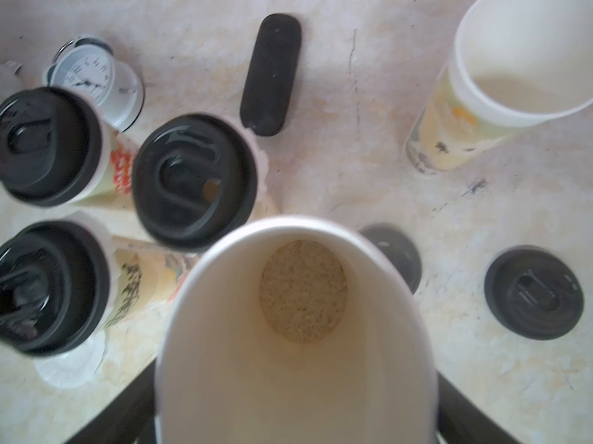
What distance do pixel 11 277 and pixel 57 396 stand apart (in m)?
0.296

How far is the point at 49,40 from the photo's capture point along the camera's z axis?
1.376 feet

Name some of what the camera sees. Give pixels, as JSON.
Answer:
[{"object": "open milk tea cup", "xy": [295, 307]}]

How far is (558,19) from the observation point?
0.168 m

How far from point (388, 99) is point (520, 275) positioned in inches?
9.72

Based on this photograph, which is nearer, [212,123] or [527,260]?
[212,123]

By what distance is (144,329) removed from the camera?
337mm

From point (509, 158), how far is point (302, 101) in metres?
0.269

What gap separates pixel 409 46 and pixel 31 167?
43.5cm

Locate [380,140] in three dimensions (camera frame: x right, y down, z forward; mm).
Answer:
(111, -102, 337)

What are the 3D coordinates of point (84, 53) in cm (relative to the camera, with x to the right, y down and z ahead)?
(-31.5, -23.4, 34.9)

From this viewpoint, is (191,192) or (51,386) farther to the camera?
(51,386)

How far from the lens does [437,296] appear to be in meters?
0.307

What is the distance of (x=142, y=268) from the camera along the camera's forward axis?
0.215m

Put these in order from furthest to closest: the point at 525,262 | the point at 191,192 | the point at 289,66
the point at 289,66 → the point at 525,262 → the point at 191,192

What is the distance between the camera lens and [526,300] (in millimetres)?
281

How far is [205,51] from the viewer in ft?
1.253

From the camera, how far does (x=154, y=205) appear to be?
0.509 feet
